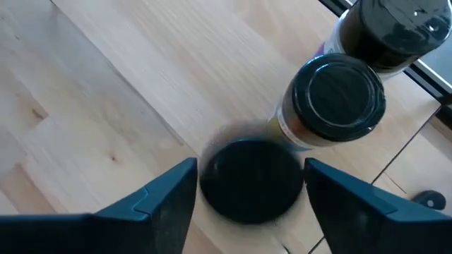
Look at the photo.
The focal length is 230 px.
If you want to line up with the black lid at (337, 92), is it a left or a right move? Right.
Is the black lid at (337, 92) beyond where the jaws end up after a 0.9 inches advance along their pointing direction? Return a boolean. False
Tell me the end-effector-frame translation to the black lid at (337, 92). Right 1.6 inches, then up 1.3 inches, then forward 0.4 inches.
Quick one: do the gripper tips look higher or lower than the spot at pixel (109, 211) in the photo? Higher.
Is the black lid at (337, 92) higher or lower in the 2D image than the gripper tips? Higher.
